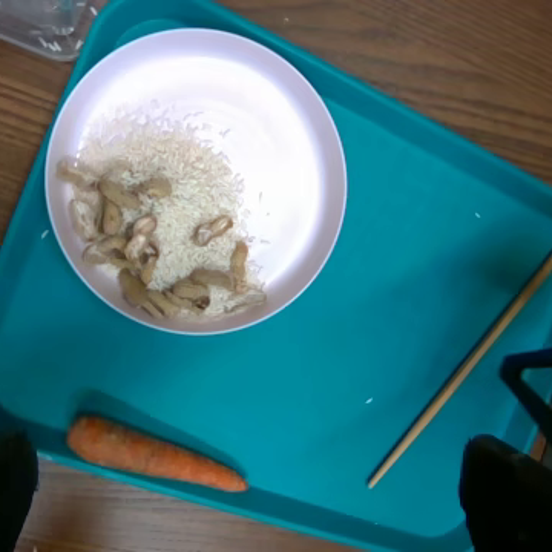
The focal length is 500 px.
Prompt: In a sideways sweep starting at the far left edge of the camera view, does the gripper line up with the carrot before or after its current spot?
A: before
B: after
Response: A

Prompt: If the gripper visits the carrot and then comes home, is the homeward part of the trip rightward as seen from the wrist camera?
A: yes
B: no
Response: A

